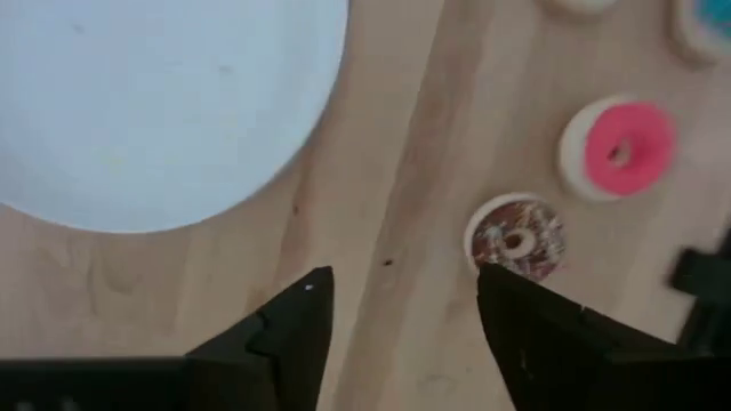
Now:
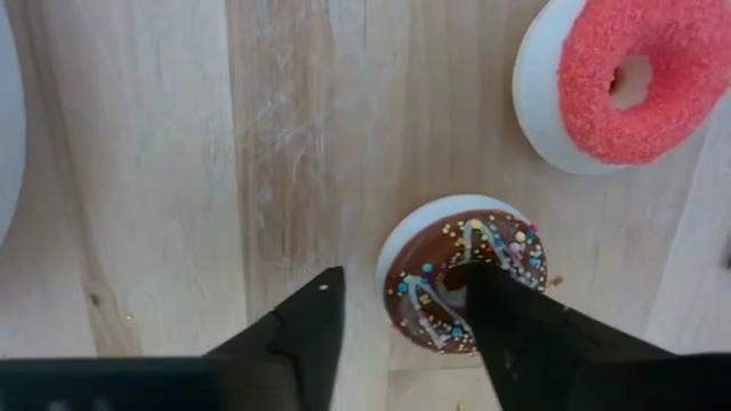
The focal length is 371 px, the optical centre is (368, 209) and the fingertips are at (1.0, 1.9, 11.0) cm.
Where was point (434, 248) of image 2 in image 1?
[508, 215]
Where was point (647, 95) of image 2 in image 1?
[629, 162]
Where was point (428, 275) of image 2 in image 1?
[503, 229]
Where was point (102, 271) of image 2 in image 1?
[307, 193]
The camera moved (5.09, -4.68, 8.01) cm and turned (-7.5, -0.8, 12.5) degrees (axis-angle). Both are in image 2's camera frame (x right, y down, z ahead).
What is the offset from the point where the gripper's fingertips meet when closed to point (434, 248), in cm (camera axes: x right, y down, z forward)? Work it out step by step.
Match in image 1: (508, 215)
Lens distortion: small
Without the rotation = (508, 215) rotated by (7.5, 0.8, -12.5) degrees = (508, 135)
Parallax in y = 135 − 248 = -113 px
Pixels from centre = 135 − 209 = -74 px
Depth = (focal length × move down − pixels from centre × move ahead) ÷ parallax = (371 × (-4.68) − (-74) × 8.01) ÷ (-113) = (-1736.28 − (-592.74)) ÷ (-113) = -1143.54 ÷ (-113) = 10.1 cm
Right of the camera = (x − centre x) × depth ÷ focal length = (434 − 368) × 10.1 ÷ 371 = 1.8 cm
Down from the camera = (y − centre y) × depth ÷ focal length = (248 − 209) × 10.1 ÷ 371 = 1.1 cm
From the fingertips = (right, down, depth) − fingertips = (1.8, 1.1, 10.1) − (1.0, 1.9, 11.0) = (0.8, -0.8, -0.9) cm
Between the fingers? maybe
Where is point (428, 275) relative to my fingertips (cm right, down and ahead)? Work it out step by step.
Match in image 1: (503, 229)
Lens distortion: small
Without the rotation = (503, 229) rotated by (7.5, 0.8, -12.5) degrees = (506, 150)
Parallax in y = 150 − 275 = -125 px
Pixels from centre = 150 − 209 = -59 px
Depth = (focal length × move down − pixels from centre × move ahead) ÷ parallax = (371 × (-4.68) − (-59) × 8.01) ÷ (-125) = (-1736.28 − (-472.59)) ÷ (-125) = -1263.69 ÷ (-125) = 10.1 cm
Right of the camera = (x − centre x) × depth ÷ focal length = (428 − 368) × 10.1 ÷ 371 = 1.6 cm
Down from the camera = (y − centre y) × depth ÷ focal length = (275 − 209) × 10.1 ÷ 371 = 1.8 cm
From the fingertips = (right, down, depth) − fingertips = (1.6, 1.8, 10.1) − (1.0, 1.9, 11.0) = (0.6, -0.1, -0.9) cm
Between the fingers? yes
